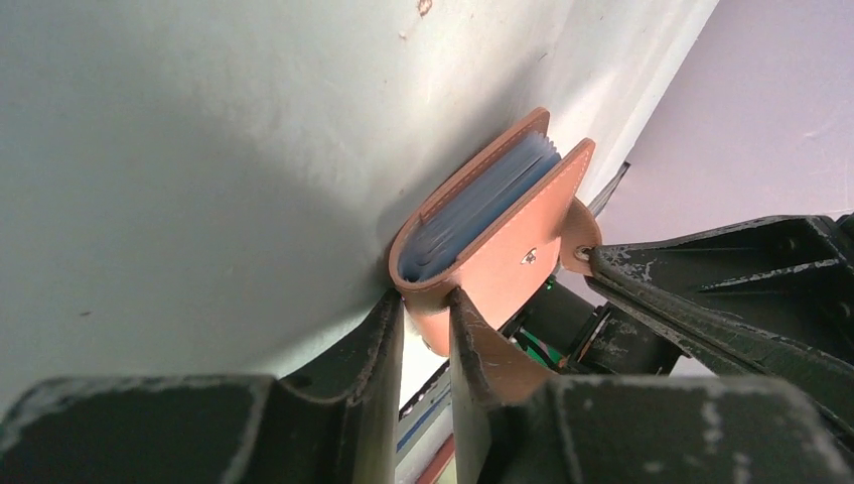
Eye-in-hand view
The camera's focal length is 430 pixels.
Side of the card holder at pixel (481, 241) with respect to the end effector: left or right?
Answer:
My answer: right.
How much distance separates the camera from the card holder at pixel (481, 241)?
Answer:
Roughly 125 millimeters from the viewpoint.
